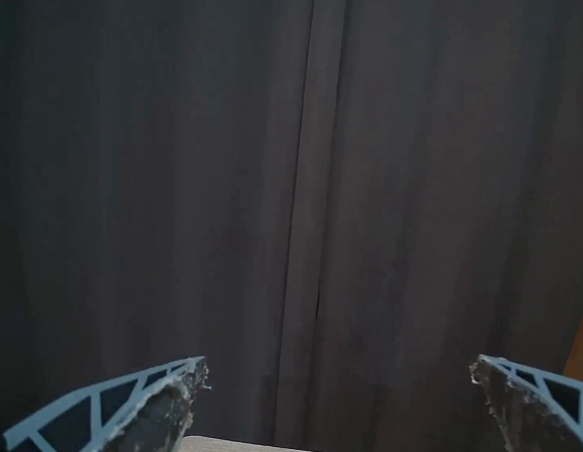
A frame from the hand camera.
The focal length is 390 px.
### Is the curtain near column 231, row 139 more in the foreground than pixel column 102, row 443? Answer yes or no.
no

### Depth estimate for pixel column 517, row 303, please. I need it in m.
roughly 0.845 m

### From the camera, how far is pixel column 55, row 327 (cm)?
roughly 102.4 cm

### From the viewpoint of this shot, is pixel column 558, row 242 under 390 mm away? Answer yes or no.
no

